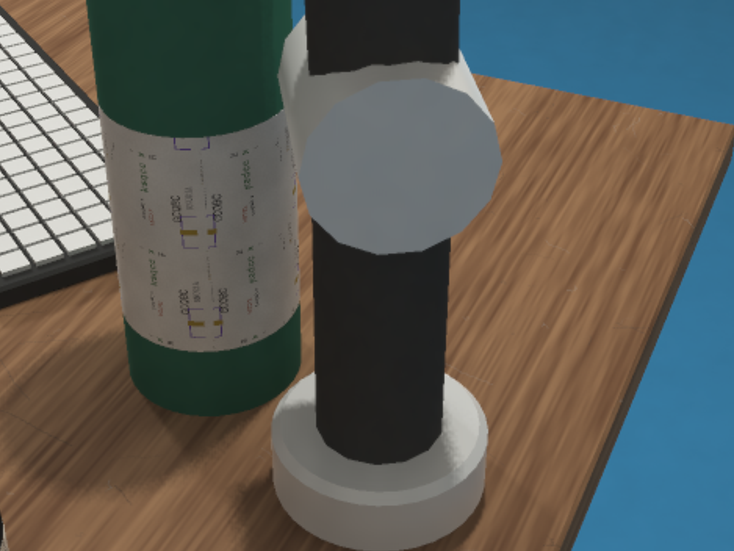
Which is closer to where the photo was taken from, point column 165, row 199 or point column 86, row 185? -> Point column 165, row 199.
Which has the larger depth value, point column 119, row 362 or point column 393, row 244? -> Point column 119, row 362.
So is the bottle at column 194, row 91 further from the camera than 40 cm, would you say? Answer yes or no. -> Yes.
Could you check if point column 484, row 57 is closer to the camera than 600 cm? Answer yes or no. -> Yes.
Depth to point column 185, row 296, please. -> 60.5 cm.
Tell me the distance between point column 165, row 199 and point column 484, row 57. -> 197.2 cm.
